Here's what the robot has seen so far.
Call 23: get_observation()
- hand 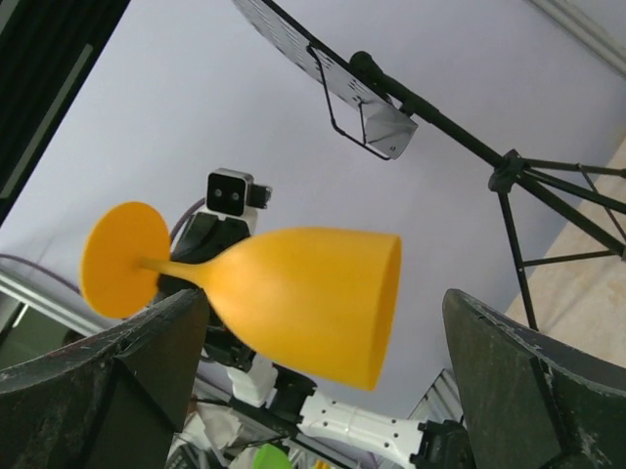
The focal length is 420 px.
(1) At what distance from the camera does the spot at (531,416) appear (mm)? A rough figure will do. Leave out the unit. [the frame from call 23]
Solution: 81
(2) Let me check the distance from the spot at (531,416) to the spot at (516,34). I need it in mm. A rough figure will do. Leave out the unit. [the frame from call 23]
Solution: 913
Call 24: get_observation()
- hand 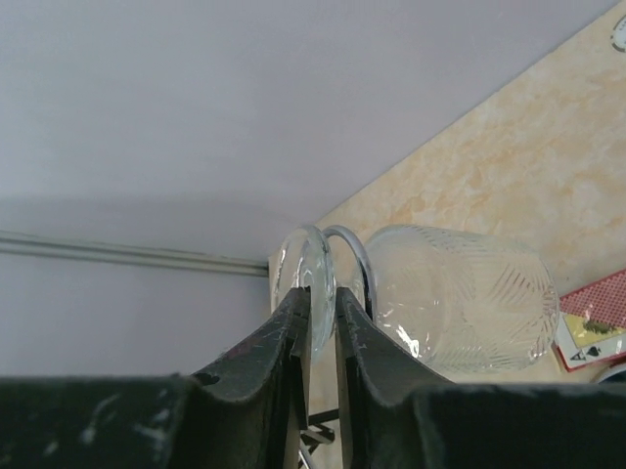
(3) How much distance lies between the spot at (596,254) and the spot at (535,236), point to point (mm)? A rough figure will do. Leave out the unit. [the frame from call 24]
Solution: 65
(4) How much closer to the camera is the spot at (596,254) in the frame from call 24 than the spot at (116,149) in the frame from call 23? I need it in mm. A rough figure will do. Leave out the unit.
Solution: 422
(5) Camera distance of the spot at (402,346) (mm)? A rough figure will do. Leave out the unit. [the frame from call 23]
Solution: 905
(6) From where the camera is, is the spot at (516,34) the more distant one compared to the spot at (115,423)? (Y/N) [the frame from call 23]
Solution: Y.
